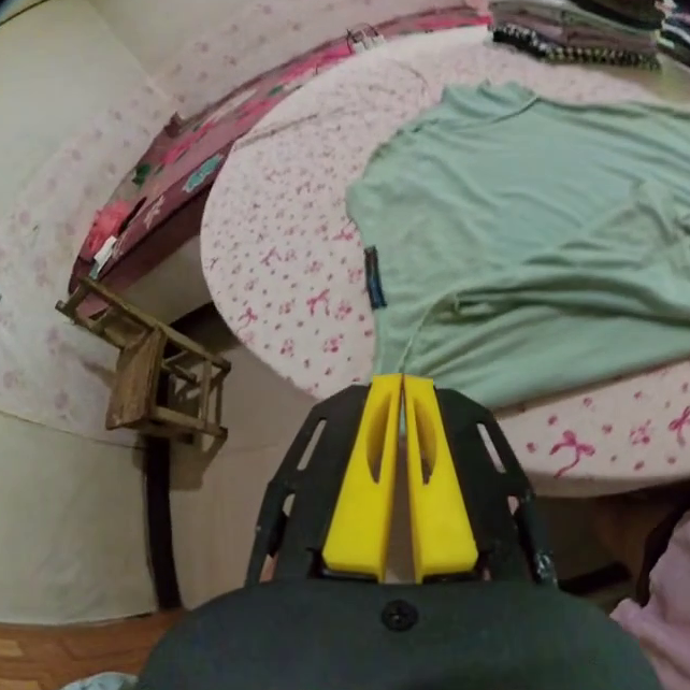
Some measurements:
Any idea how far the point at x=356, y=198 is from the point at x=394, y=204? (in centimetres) Approx. 4.6 cm.
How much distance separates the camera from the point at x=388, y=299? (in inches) Approx. 8.5 in.
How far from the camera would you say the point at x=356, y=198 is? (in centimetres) Approx. 28.2 cm.
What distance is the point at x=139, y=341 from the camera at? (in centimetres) Approx. 100.2 cm.
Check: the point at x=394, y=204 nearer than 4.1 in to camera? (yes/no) No.
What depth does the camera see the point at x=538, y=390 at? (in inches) Approx. 5.8 in.
